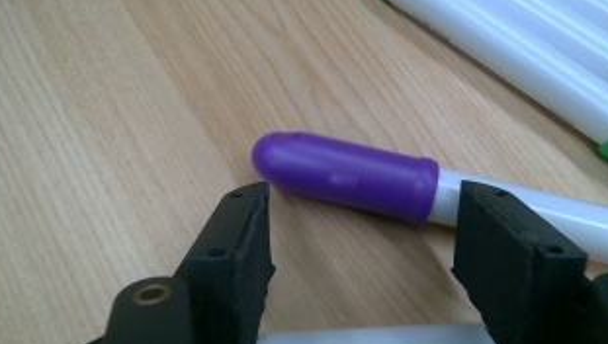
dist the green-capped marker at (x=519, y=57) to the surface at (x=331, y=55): 5.7 cm.
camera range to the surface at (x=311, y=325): 10.7 cm.
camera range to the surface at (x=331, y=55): 13.8 cm.
